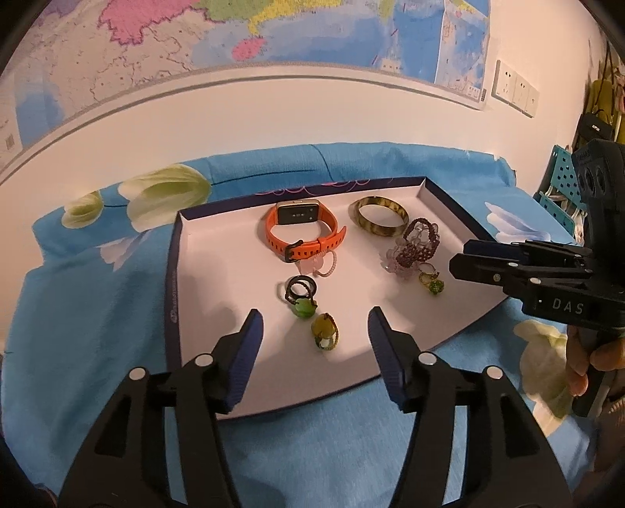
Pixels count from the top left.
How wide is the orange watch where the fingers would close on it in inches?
~2.6 in

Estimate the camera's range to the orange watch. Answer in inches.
~9.0 in

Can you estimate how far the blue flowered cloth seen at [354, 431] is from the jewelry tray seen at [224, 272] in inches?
~6.1 in

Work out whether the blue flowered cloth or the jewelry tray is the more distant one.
the jewelry tray

